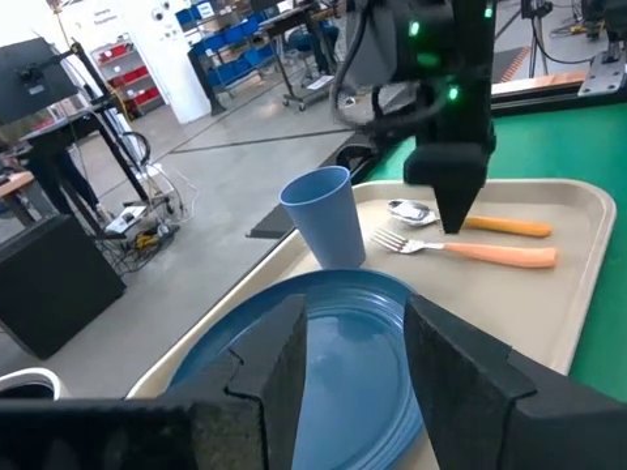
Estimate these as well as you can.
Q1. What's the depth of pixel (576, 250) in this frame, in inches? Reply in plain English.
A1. Measured from the camera, pixel (576, 250) is 15.7in away.

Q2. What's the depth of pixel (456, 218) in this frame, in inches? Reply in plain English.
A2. Measured from the camera, pixel (456, 218) is 16.1in away.

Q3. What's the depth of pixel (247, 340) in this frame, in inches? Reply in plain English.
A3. Measured from the camera, pixel (247, 340) is 3.1in away.

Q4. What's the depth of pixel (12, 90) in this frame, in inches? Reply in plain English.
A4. Measured from the camera, pixel (12, 90) is 92.2in away.

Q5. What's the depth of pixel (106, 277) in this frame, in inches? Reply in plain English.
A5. Measured from the camera, pixel (106, 277) is 100.0in away.

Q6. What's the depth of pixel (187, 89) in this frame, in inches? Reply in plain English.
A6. Measured from the camera, pixel (187, 89) is 196.0in away.

